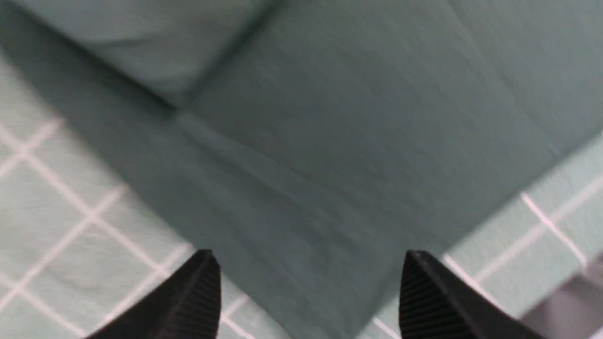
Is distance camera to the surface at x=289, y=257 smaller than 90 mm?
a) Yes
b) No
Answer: b) No
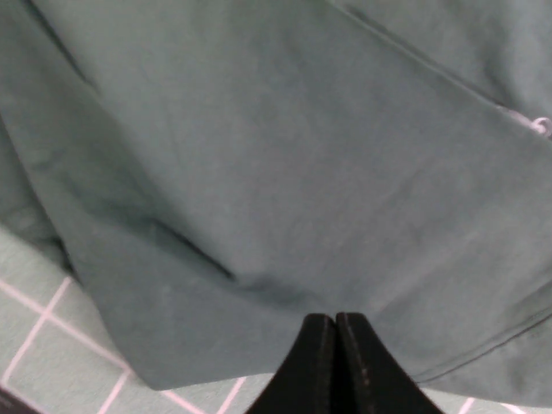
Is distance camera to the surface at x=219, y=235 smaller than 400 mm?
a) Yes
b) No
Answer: a) Yes
